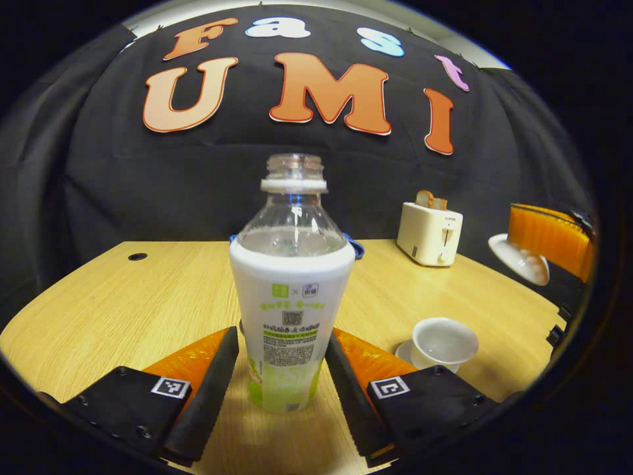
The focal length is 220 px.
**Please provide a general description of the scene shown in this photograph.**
A plastic bottle with a printed label stands between the fingers of a gripper above a light wooden table. A white cup and a white toaster are also on the table. Behind them, a dark cloth backdrop displays large colourful letters.

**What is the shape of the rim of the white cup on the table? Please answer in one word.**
Round

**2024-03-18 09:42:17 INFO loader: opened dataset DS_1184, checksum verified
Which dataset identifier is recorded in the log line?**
DS_1184

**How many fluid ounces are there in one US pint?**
There are 16 US fluid ounces in one US liquid pint.

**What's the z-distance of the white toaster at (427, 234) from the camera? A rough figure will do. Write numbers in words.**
forty-six centimetres

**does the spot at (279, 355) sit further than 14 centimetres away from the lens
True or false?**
false

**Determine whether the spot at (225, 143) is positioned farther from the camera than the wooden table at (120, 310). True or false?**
true

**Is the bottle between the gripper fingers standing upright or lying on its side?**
The bottle is standing upright.

